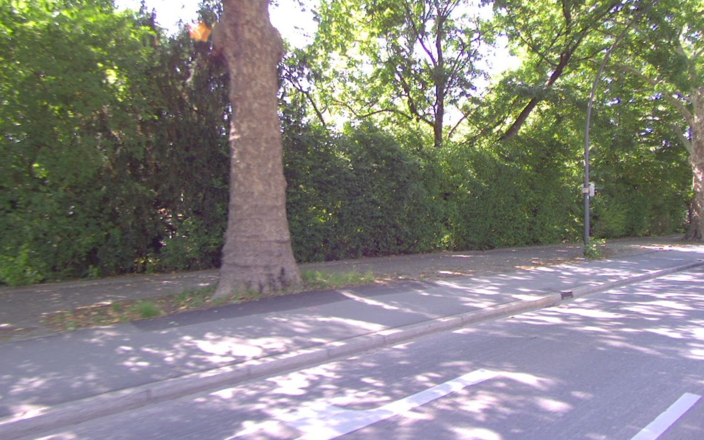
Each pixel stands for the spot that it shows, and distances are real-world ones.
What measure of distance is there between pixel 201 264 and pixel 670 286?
1048cm

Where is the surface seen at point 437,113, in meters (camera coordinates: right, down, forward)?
(3.45, -4.18, 19.58)

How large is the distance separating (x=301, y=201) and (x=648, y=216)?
2710 centimetres

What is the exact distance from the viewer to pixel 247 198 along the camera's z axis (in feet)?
24.9

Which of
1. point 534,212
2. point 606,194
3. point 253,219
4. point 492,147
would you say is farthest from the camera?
point 606,194

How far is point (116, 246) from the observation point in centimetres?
966

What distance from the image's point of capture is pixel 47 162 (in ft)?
26.8

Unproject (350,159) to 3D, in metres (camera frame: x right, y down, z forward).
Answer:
(-0.07, -1.66, 13.74)

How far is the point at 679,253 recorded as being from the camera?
18.4 metres

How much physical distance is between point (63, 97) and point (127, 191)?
202 cm

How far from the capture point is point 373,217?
14.2 metres

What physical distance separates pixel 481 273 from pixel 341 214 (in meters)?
4.20

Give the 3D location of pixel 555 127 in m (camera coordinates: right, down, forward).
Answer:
(7.82, -3.42, 18.70)

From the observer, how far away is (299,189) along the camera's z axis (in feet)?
39.7

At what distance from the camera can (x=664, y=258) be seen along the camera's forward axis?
16.3 meters

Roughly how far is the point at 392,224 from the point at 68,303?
9.58 m

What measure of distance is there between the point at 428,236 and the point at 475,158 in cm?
353

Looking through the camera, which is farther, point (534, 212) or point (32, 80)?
point (534, 212)

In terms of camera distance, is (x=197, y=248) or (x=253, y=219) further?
(x=197, y=248)

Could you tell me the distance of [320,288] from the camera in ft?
25.7

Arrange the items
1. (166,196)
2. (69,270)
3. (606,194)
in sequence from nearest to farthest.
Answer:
(69,270) → (166,196) → (606,194)

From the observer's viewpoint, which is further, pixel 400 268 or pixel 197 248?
pixel 400 268

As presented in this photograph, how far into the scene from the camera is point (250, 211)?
7.60m
